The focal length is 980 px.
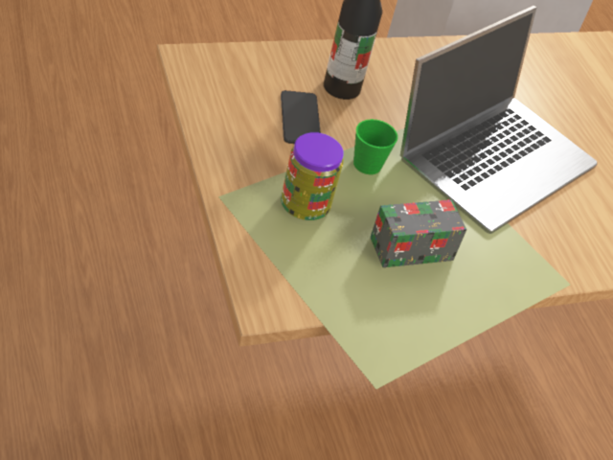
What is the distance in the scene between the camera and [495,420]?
7.333ft

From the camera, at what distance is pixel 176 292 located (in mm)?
2323

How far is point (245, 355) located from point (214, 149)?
65.9 cm

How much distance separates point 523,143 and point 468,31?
91.1cm

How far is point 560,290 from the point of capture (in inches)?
64.97

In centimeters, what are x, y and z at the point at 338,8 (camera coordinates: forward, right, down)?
(325.4, 10.7, -73.9)

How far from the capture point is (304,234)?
5.360ft

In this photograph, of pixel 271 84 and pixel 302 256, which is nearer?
pixel 302 256

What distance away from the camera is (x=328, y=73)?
6.174 feet

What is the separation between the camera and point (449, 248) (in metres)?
1.623

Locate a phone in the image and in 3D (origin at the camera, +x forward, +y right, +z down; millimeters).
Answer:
(299, 114), at (1830, -13, -216)

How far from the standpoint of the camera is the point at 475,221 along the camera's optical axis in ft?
5.644

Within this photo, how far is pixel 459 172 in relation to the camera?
5.869 feet

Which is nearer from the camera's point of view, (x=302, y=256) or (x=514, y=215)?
(x=302, y=256)

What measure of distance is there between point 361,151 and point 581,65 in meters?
0.675

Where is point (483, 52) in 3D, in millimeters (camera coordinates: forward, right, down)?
(1795, 325, -326)

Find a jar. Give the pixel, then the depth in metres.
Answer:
[312, 176], 1.575 metres

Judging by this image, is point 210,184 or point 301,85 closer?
point 210,184

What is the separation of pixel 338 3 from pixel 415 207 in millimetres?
1816
